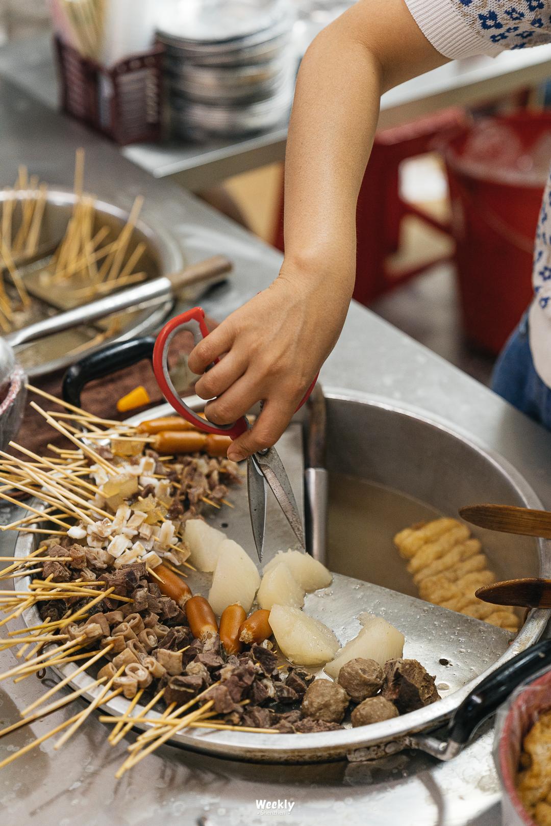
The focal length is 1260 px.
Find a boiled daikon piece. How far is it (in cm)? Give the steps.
Pixel: (370, 644)
Edges: (325, 667), (397, 630)
Size in the image = sqrt((397 - 325)^2 + (667 - 630)^2) = 81 px
True size ≈ 6.5 cm
Distance from the camera = focal length * true size / size in the image = 1260 * 6.5 / 81 = 101.1 cm
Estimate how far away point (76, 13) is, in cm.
158.1
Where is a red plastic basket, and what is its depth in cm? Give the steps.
Pixel: (113, 93)
Edges: (58, 67), (160, 114)
Size in the image = sqrt((160 - 58)^2 + (114 - 67)^2) = 112 px
True size ≈ 15.0 cm
Distance from the camera = focal length * true size / size in the image = 1260 * 15.0 / 112 = 168.8 cm
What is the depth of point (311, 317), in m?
0.96
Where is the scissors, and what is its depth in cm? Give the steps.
Pixel: (257, 461)
Edges: (165, 325), (301, 547)
Size in the image = sqrt((301 - 165)^2 + (547 - 325)^2) = 260 px
True size ≈ 21.2 cm
Distance from the camera = focal length * true size / size in the image = 1260 * 21.2 / 260 = 102.7 cm
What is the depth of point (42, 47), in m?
1.97
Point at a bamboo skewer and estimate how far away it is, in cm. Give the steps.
Pixel: (162, 739)
Edges: (115, 775), (213, 700)
Size in the image = sqrt((213 - 115)^2 + (775 - 700)^2) = 123 px
True size ≈ 8.7 cm
Distance from the camera = focal length * true size / size in the image = 1260 * 8.7 / 123 = 89.1 cm
